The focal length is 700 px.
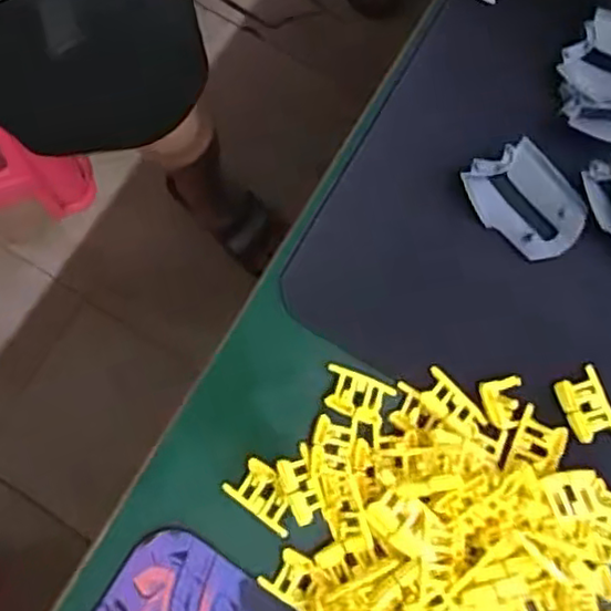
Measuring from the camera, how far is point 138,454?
1.040 metres

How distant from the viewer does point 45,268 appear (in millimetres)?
1189

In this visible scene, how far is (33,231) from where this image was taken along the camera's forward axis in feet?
3.853

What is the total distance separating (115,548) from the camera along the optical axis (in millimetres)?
432

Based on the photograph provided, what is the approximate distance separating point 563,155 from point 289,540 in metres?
0.313

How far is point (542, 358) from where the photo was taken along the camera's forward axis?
48.2 cm

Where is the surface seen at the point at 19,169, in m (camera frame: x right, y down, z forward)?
(-0.443, -0.208, 1.031)

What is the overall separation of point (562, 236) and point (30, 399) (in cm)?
83.5

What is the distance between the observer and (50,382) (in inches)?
42.27

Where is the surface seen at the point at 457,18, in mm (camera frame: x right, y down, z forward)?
(119, -225, 538)

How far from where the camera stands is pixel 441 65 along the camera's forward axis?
1.733ft

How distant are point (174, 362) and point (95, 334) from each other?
142 millimetres

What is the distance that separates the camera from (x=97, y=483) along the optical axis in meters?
1.018

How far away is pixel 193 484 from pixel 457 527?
0.154 metres

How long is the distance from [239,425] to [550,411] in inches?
7.63

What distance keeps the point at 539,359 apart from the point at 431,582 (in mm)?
153

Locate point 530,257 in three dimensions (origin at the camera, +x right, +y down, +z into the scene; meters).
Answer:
(0.150, -0.035, 0.498)

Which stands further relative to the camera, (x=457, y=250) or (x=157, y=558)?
(x=457, y=250)

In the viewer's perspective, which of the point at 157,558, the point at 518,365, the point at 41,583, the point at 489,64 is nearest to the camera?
the point at 157,558

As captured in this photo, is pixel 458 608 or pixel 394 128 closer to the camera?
pixel 458 608

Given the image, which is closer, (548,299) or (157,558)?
(157,558)

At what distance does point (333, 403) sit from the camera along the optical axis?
0.457 meters

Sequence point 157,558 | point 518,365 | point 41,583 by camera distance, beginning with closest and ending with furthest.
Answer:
point 157,558
point 518,365
point 41,583
